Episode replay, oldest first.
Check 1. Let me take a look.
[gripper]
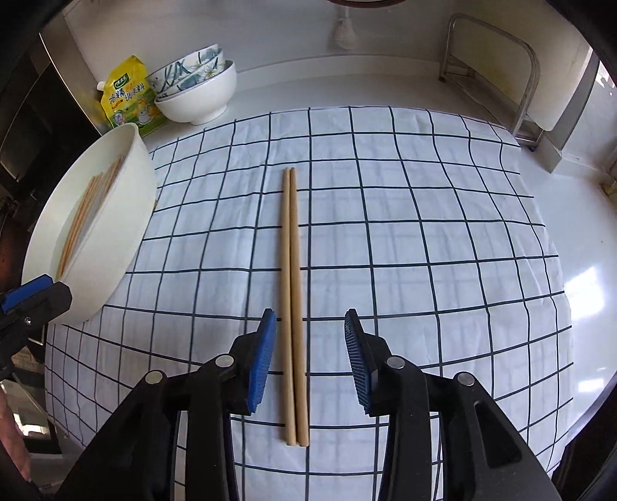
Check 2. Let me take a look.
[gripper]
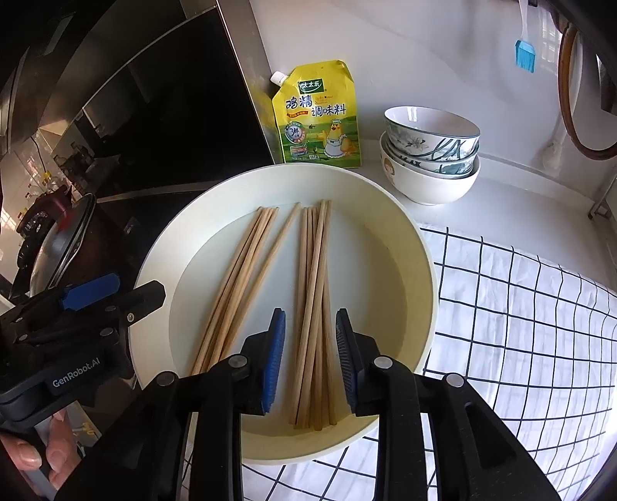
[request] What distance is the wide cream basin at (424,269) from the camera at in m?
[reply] Depth: 0.170 metres.
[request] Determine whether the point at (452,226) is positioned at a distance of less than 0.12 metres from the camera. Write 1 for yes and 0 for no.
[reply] 0
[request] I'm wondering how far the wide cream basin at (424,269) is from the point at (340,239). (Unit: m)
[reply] I'd say 0.107 metres.
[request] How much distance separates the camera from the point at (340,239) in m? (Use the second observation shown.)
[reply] That's 0.255 metres.
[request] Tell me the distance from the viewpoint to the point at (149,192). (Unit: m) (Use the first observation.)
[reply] 0.209 metres.
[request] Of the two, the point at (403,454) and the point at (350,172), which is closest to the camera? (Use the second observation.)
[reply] Pretty sure it's the point at (403,454).
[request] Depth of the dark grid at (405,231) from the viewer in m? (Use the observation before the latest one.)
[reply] Its depth is about 0.183 metres.
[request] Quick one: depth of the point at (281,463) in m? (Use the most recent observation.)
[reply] Its depth is about 0.109 metres.
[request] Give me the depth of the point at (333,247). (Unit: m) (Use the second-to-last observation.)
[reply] I'd estimate 0.184 metres.
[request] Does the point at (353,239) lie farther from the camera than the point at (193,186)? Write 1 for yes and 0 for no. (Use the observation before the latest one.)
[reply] 0
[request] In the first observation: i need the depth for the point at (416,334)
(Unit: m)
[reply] The depth is 0.150 metres.
